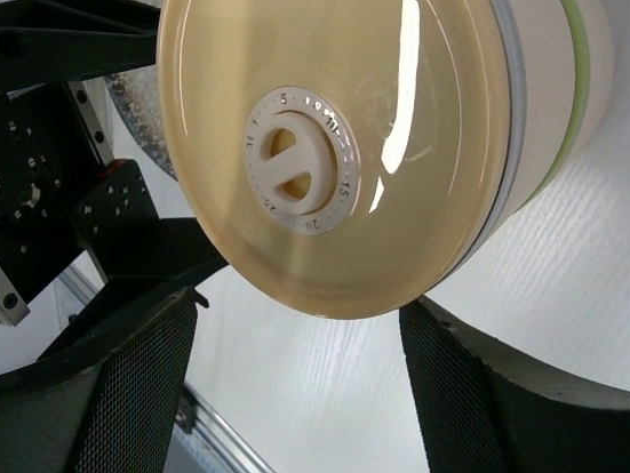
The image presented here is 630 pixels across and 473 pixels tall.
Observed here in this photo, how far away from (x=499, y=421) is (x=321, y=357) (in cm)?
30.2

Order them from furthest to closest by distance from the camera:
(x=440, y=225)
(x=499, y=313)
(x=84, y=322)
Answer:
(x=499, y=313), (x=84, y=322), (x=440, y=225)

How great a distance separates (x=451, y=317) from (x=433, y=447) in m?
0.032

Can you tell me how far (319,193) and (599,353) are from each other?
0.189 m

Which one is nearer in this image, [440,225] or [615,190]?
[440,225]

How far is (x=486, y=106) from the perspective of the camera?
84mm

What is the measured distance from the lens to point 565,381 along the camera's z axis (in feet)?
0.256

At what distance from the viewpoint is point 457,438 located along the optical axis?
94mm

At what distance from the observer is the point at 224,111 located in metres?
0.133

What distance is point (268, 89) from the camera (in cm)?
12.0

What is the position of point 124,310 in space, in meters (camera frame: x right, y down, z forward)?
(-0.082, 0.032, 0.191)

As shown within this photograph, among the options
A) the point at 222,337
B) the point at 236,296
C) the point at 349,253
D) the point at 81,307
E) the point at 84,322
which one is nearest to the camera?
the point at 349,253

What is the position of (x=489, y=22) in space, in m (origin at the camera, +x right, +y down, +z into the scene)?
(0.031, -0.039, 0.080)

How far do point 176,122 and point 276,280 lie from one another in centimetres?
6.0

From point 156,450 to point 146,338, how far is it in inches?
1.18

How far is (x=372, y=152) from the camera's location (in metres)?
0.105

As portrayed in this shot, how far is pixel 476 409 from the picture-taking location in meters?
0.085

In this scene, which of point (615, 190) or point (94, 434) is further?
point (615, 190)

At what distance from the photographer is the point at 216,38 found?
123 millimetres

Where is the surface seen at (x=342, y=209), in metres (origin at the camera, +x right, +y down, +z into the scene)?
(0.007, -0.007, 0.117)

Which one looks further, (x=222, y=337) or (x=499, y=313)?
(x=222, y=337)

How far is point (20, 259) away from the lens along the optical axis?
7.16 inches

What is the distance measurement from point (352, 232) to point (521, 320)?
171 mm
